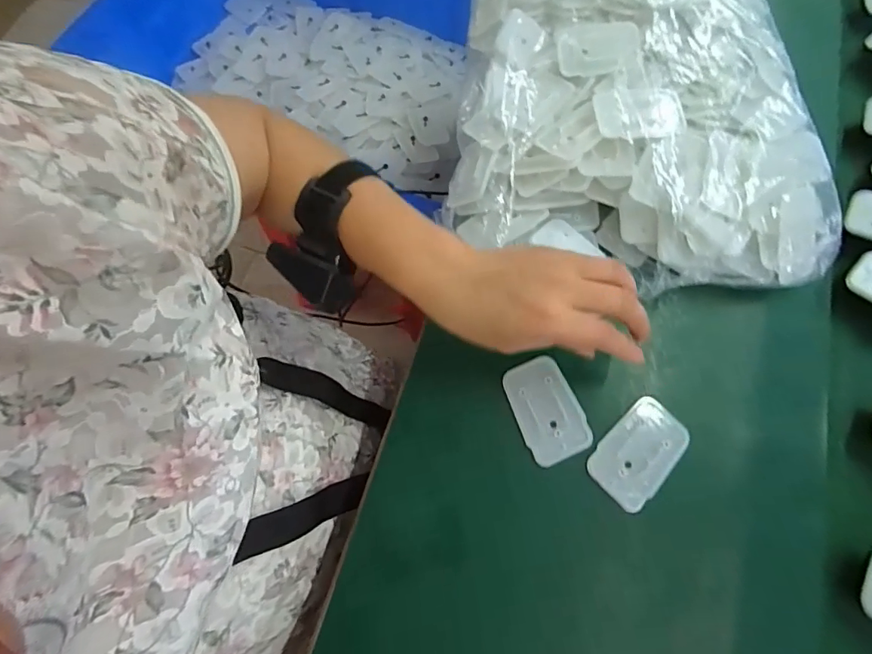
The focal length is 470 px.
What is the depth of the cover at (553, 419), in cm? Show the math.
Endpoints: (524, 362), (569, 458)
True span ≈ 7.7 cm
Apparent span = sqrt((569 - 524)^2 + (458 - 362)^2) = 106 px
Distance = focal length * true span / apparent span = 470 * 7.7 / 106 = 34.1 cm
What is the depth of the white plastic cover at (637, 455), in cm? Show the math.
Endpoints: (673, 416), (604, 492)
True span ≈ 7.2 cm
Apparent span = sqrt((673 - 604)^2 + (492 - 416)^2) = 103 px
Distance = focal length * true span / apparent span = 470 * 7.2 / 103 = 32.9 cm
